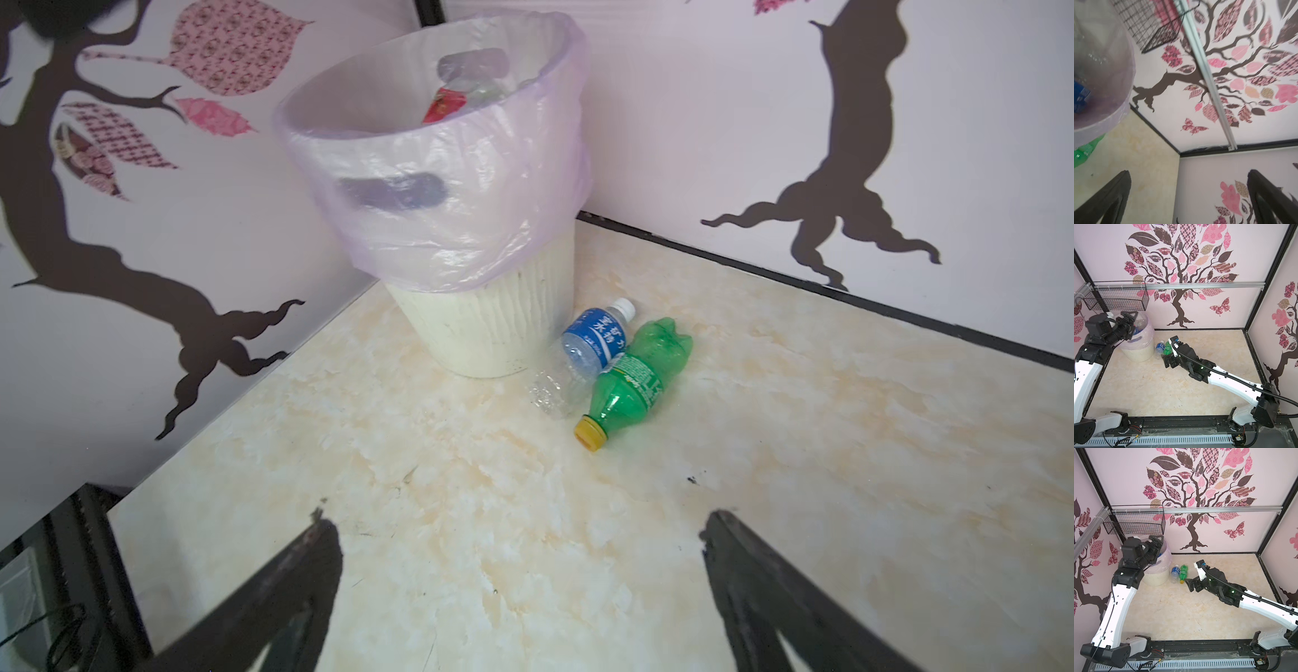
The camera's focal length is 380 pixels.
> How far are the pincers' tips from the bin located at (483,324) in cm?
Roughly 30.6 centimetres.
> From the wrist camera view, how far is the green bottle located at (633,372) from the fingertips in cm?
Close to 30.7 centimetres.
